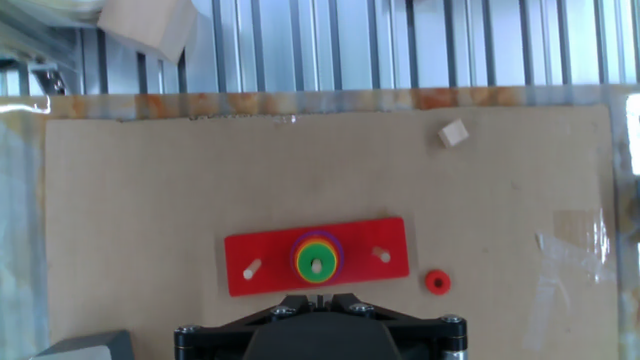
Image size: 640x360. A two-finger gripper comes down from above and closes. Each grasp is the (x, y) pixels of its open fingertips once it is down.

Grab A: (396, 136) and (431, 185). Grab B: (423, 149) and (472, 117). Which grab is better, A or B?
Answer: B

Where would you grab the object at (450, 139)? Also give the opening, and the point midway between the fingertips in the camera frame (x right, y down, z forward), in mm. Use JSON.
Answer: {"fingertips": [[430, 146], [467, 125]], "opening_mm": 44, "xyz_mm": [128, -52, 462]}

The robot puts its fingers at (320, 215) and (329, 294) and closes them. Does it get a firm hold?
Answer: Yes

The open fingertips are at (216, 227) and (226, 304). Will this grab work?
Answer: No

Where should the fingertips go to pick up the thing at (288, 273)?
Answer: [[285, 224], [344, 294]]

